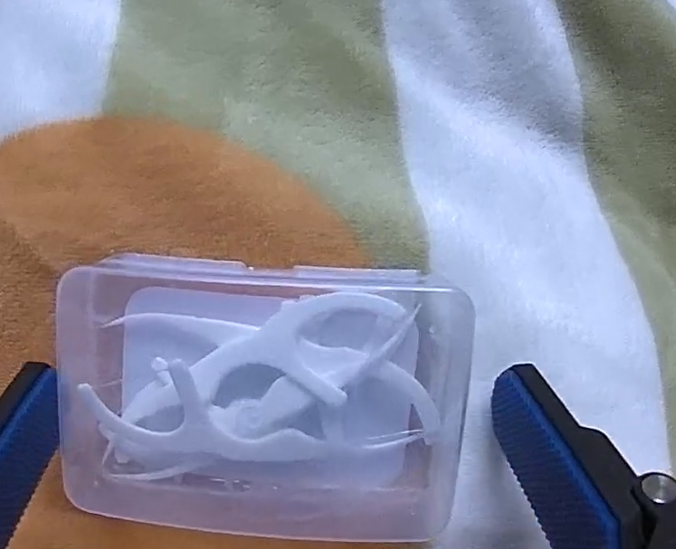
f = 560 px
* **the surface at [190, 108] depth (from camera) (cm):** 13.3
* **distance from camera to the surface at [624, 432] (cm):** 13.9
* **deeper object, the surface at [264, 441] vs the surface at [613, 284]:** surface at [613, 284]
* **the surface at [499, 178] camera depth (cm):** 14.5
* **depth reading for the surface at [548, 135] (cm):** 15.1
